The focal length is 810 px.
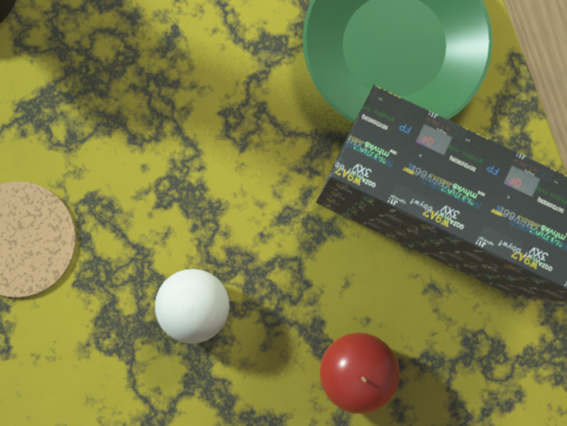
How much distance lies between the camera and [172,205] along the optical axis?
2.146 ft

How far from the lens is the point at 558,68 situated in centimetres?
153.7

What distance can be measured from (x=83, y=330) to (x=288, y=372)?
0.168 m

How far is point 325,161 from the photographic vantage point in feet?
2.153

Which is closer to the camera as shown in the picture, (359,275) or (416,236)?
(416,236)

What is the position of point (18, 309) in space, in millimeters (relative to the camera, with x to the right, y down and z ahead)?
(-213, 78, 649)

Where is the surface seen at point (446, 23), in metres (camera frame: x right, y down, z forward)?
(0.133, -0.155, 0.657)

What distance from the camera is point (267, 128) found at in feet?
2.158

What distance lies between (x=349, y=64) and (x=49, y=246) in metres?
0.284

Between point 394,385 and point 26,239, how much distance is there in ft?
1.023

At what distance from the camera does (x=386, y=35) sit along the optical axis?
65.8 cm

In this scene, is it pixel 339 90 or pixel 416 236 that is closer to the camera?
pixel 416 236

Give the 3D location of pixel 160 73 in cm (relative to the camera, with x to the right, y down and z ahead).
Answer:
(-10.0, -11.4, 66.0)

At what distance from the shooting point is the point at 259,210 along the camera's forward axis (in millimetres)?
654

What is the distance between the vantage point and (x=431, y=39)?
658mm

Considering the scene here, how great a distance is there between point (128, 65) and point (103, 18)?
0.146 ft

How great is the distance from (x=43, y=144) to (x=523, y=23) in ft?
3.753

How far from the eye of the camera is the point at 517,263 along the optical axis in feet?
1.475

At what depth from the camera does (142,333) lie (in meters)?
0.648

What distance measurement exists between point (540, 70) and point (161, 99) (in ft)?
3.521
